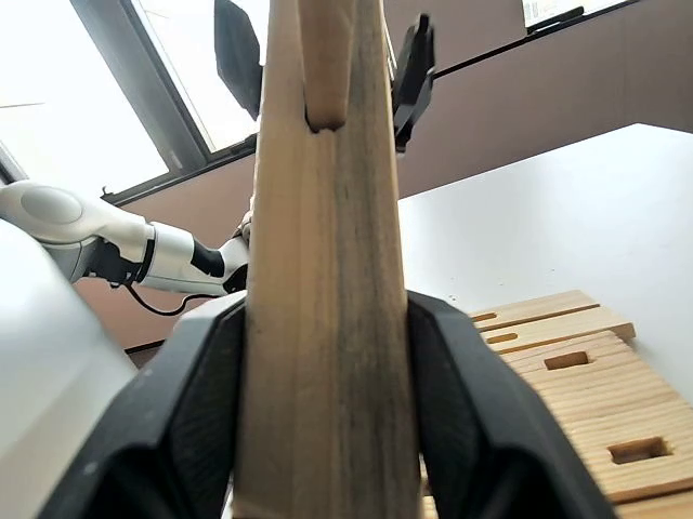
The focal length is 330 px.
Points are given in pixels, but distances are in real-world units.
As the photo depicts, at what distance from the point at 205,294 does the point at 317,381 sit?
1.300 feet

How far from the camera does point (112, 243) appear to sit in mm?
338

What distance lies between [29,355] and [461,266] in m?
0.502

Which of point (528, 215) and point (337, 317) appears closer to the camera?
point (337, 317)

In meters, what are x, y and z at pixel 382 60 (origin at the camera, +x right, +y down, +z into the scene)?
(0.016, -0.072, 0.108)

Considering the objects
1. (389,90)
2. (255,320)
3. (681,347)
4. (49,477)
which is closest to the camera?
(255,320)

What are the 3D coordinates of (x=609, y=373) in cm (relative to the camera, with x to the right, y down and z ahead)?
(22.5, 7.8, 26.9)

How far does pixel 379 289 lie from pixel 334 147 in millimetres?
45

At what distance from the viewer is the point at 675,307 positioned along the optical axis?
32.1cm

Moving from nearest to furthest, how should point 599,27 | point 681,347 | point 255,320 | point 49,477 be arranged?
point 255,320 < point 49,477 < point 681,347 < point 599,27

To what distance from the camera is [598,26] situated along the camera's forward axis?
43.41 inches

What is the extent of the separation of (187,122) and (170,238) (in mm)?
1448

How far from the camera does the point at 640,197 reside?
0.489m

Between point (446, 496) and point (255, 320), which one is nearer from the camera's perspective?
point (446, 496)

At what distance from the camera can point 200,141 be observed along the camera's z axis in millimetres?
1571

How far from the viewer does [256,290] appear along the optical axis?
0.282 feet

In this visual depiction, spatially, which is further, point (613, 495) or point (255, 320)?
point (613, 495)

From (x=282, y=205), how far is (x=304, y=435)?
6.0 cm

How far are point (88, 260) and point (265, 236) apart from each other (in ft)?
1.085

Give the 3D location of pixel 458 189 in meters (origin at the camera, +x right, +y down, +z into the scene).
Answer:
(0.292, -0.212, 0.777)

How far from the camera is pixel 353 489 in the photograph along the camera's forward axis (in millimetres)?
72

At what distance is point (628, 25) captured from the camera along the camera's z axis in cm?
108.5

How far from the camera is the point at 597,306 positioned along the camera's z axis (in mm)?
334
